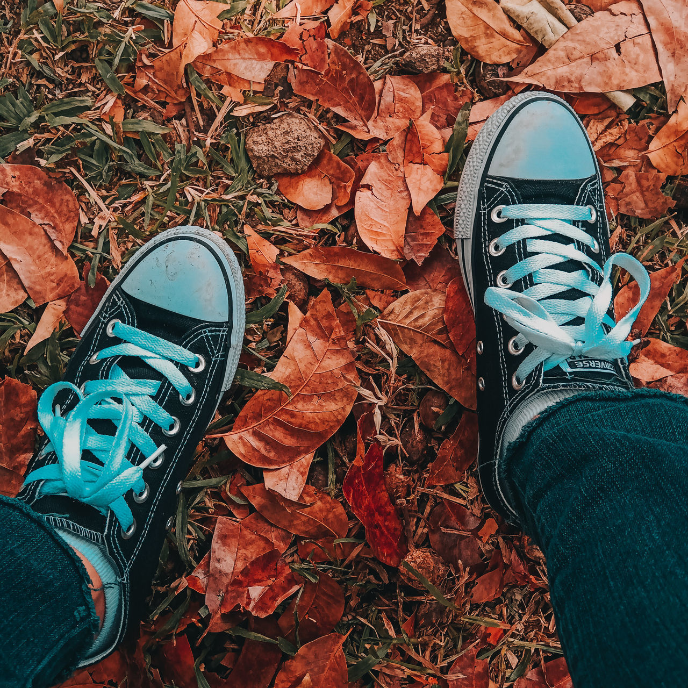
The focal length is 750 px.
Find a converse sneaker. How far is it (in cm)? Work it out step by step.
Position in the image: (139, 413)
Edges: (84, 664), (194, 227)
Size in pixels = √((194 − 84)² + (664 − 227)²) = 451 px
True size ≈ 27.9 cm
Distance from the camera = focal length × true size ÷ size in pixels = 750 × 27.9 ÷ 451 = 46.4 cm
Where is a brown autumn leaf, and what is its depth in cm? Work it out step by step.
Position in the image: (309, 398)
Edges: (258, 465), (339, 324)
Size in pixels = √((339 − 258)² + (465 − 324)²) = 163 px
True size ≈ 10.1 cm
Distance from the camera = focal length × true size ÷ size in pixels = 750 × 10.1 ÷ 163 = 46.5 cm
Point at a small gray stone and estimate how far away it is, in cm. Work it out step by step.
Position in the image: (284, 145)
Edges: (248, 155), (322, 134)
Size in pixels = √((322 − 248)² + (155 − 134)²) = 77 px
True size ≈ 4.8 cm
Distance from the camera = focal length × true size ÷ size in pixels = 750 × 4.8 ÷ 77 = 46.8 cm
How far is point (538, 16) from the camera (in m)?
0.474
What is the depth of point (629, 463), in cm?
34.8
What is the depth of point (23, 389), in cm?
47.1
